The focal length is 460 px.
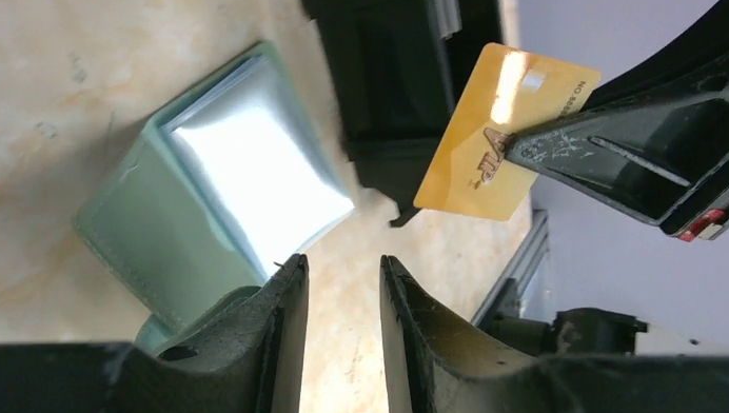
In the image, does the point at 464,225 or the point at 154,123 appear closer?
the point at 154,123

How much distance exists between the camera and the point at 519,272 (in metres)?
0.664

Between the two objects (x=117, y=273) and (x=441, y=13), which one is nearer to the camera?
(x=117, y=273)

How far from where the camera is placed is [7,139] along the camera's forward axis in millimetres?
144

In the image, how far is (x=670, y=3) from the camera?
0.587m

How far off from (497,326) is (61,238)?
47.4 centimetres

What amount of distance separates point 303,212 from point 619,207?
0.151m

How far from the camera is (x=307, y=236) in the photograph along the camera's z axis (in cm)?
24.3

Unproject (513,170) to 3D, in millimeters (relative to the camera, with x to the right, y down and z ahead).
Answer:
(70, -17, 217)

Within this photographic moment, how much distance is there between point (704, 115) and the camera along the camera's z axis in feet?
0.641

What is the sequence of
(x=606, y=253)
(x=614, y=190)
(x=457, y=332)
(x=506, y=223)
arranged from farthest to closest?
(x=606, y=253), (x=506, y=223), (x=614, y=190), (x=457, y=332)

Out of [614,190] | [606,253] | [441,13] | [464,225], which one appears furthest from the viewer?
[606,253]

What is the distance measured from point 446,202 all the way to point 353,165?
0.102m

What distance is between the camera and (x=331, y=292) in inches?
11.64

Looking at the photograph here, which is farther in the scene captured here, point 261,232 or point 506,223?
point 506,223

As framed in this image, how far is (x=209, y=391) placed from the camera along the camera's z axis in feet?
0.143

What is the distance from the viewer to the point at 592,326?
18.50 inches

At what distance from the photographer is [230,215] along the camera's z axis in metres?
0.212

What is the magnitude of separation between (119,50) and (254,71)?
0.058 meters

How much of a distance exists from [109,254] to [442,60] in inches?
7.11

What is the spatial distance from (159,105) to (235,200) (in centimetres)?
5.3

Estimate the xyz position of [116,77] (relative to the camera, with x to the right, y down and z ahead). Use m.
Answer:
(-0.098, -0.051, 0.174)

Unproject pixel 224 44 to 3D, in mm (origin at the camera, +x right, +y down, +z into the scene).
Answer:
(-68, -79, 218)
